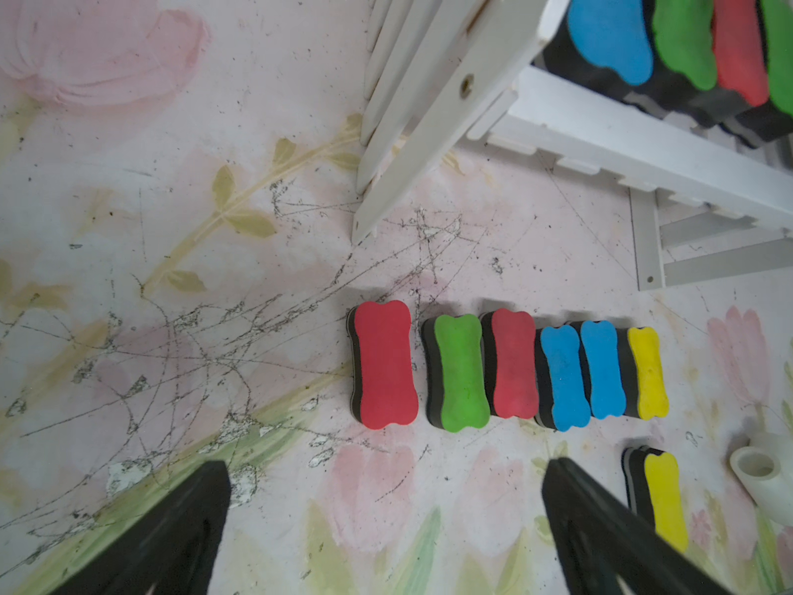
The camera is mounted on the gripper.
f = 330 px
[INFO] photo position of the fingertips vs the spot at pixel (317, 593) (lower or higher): higher
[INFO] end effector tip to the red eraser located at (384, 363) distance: 4.3 inches
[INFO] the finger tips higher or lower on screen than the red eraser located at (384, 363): lower
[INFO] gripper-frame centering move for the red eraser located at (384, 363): 0.1 inches left and 1.6 inches down
